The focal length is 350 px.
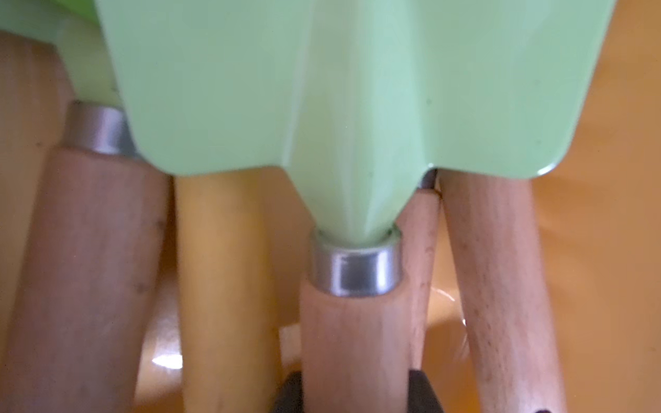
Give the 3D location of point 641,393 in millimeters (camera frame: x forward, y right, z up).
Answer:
(84, 78, -44)

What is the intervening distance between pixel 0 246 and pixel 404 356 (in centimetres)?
8.8

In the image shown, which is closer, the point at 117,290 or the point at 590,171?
the point at 117,290

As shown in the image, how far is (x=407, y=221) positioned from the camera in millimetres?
92

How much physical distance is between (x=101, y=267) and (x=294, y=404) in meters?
0.047

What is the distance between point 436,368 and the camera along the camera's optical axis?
0.135 metres

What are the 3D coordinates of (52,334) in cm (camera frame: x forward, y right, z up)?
(6.8, -5.0, -2.1)

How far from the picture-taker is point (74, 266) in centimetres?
6.9

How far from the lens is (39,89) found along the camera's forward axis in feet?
0.251

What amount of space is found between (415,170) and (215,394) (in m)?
0.061

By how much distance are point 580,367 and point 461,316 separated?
0.042 metres

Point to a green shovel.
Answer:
(345, 40)

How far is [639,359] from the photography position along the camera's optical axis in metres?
0.084

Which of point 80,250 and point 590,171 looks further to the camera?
point 590,171

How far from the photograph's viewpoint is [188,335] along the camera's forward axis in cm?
7.7

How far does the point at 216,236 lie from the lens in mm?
75

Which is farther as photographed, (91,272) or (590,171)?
(590,171)

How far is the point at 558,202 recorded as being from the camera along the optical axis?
0.101m
